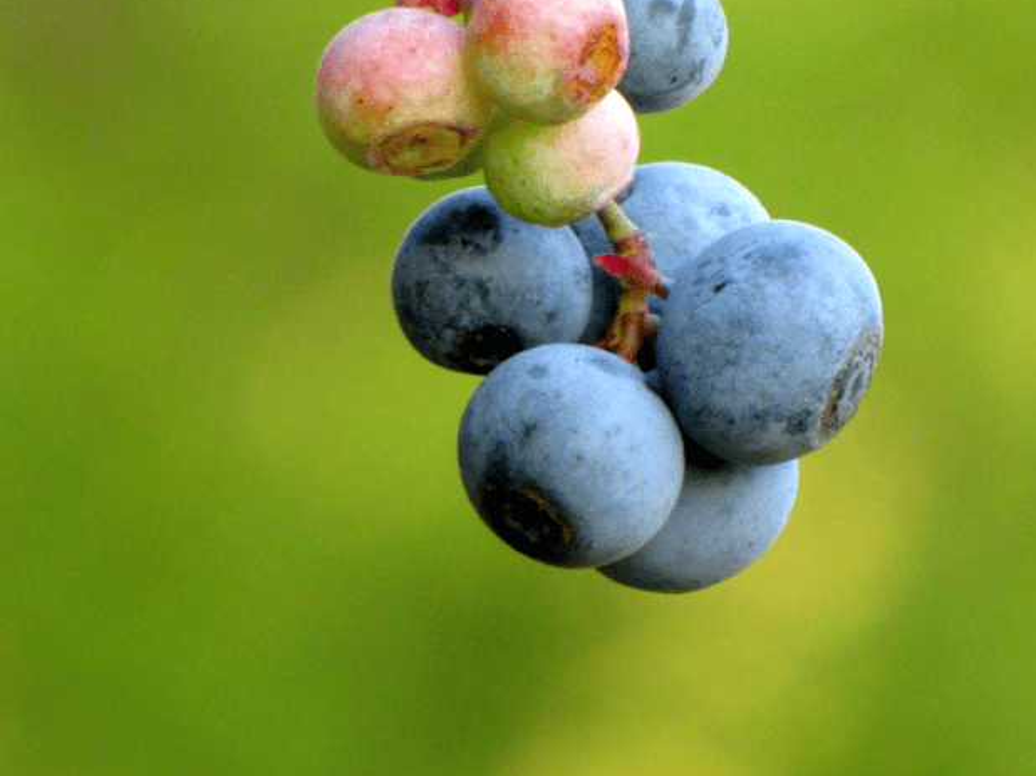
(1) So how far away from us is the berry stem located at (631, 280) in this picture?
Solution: 12.0 centimeters
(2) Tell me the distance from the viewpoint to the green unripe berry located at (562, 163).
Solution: 10.8 centimeters
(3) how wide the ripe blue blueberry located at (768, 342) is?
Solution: 1.6 centimeters
